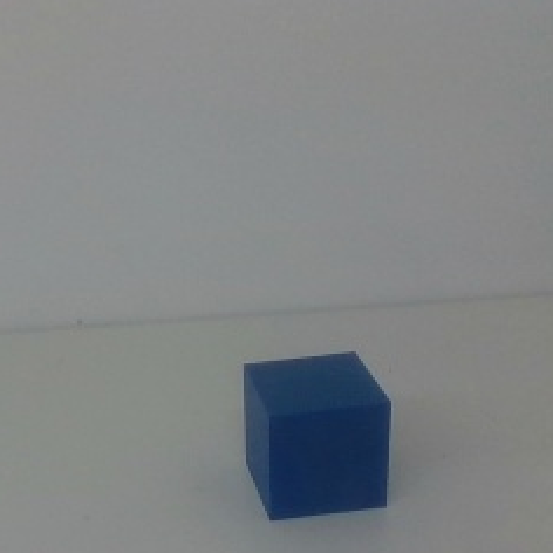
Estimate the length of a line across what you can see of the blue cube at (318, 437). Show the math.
True span ≈ 6.8 cm
Endpoints: (309, 356), (327, 514)
Apparent span = √((327 − 309)² + (514 − 356)²) = 159 px
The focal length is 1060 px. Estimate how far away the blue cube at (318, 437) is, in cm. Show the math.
Depth = focal length × true span ÷ apparent span = 1060 × 6.8 ÷ 159 = 45.3 cm
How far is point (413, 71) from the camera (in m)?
0.586
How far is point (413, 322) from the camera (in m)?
0.623
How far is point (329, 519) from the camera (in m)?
0.447
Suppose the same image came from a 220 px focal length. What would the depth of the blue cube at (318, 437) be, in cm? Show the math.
Depth = focal length × true span ÷ apparent span = 220 × 6.8 ÷ 159 = 9.4 cm
